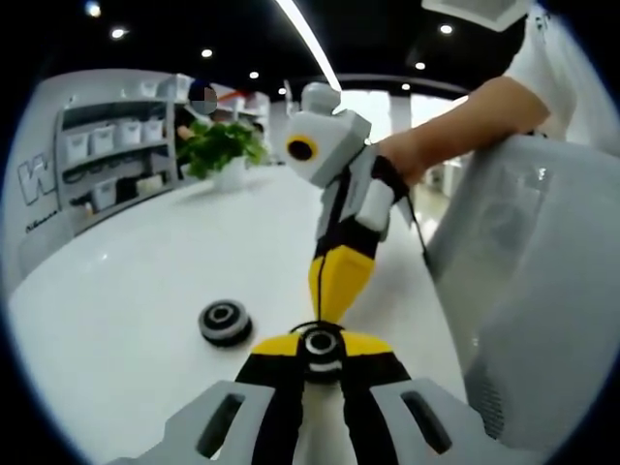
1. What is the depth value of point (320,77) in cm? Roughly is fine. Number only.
379
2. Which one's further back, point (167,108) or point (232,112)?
point (232,112)
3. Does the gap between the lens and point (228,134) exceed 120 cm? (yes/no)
no
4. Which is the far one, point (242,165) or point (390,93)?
point (390,93)
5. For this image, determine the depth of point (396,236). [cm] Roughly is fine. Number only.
30
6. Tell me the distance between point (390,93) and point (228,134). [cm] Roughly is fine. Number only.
516
